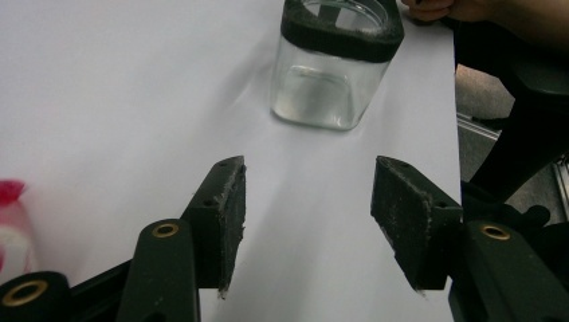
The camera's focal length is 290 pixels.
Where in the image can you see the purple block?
No purple block in view
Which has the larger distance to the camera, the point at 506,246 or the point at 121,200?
The point at 121,200
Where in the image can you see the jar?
334,69
